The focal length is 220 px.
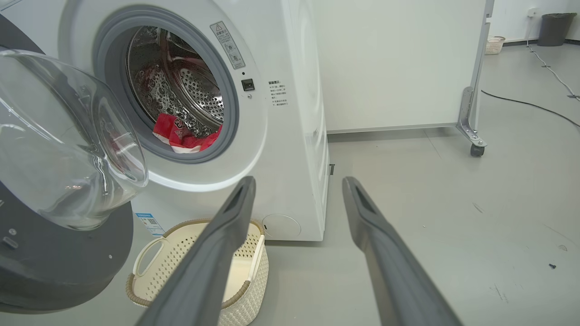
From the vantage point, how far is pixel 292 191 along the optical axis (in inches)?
20.59

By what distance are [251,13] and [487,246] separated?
707 millimetres

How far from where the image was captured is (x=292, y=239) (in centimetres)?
62.2

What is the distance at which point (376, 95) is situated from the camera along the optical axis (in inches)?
35.68

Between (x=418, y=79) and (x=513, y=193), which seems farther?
(x=418, y=79)

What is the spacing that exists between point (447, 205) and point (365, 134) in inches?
23.41

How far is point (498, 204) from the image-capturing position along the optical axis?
0.62m

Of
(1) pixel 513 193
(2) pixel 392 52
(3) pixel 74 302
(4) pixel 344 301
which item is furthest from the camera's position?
(2) pixel 392 52

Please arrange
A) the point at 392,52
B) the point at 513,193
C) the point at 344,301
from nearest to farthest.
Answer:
the point at 344,301 < the point at 513,193 < the point at 392,52

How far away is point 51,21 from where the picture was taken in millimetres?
387

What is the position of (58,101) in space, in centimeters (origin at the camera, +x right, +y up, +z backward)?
(-31.7, 10.7, -29.2)

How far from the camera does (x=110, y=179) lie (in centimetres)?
31.8

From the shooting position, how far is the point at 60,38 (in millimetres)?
406

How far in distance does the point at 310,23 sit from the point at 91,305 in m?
0.97

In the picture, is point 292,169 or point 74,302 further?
point 292,169

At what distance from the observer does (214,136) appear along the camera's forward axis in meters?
0.53

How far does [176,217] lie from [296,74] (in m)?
0.50

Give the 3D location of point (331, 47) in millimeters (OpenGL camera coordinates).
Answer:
(158, 502, -844)

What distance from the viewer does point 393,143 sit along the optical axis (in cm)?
101.7

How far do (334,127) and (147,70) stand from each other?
72.9cm

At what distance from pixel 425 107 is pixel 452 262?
639 millimetres

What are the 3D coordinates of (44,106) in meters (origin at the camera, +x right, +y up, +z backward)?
(-0.319, 0.095, -0.274)

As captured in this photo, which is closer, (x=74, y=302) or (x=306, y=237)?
(x=74, y=302)
